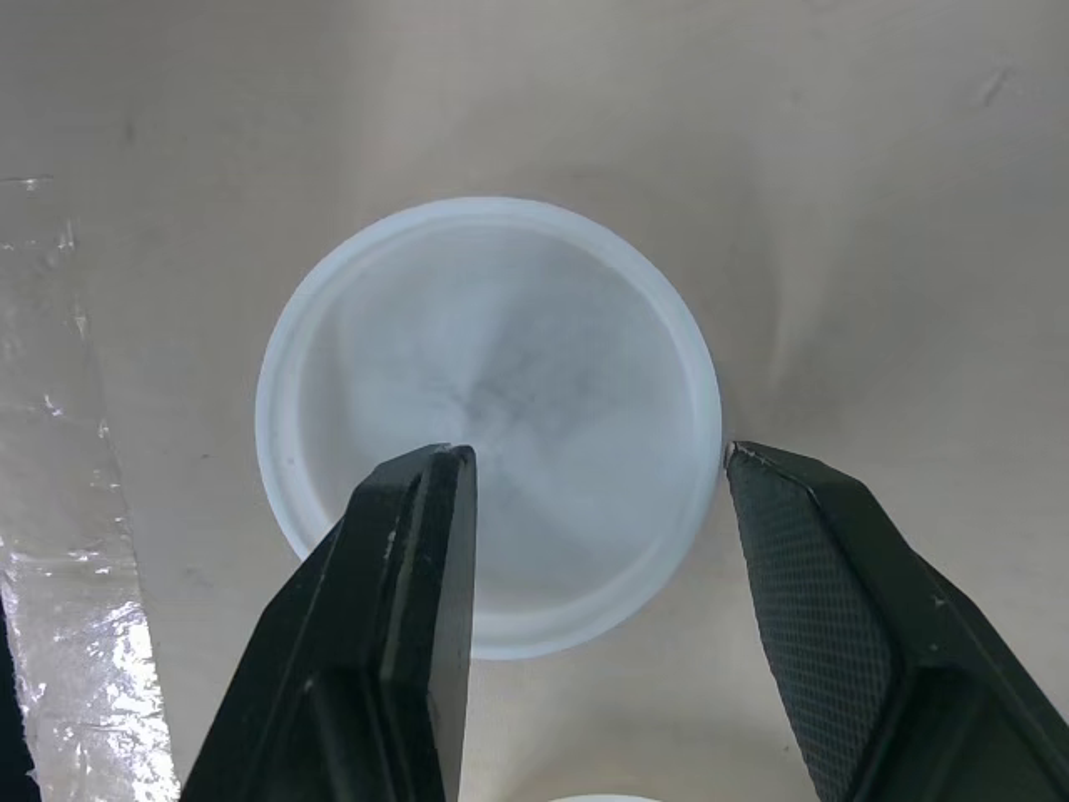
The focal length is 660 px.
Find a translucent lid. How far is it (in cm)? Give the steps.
Location: (483, 420)
Edge pixels: (291, 299), (695, 532)
Apparent size = √((695 - 291)² + (532 - 299)²) = 466 px
True size ≈ 7.3 cm
Distance from the camera = focal length · true size / apparent size = 660 · 7.3 / 466 = 10.3 cm
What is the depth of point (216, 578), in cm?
11.3
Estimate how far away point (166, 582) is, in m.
0.115
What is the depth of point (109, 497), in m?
0.112
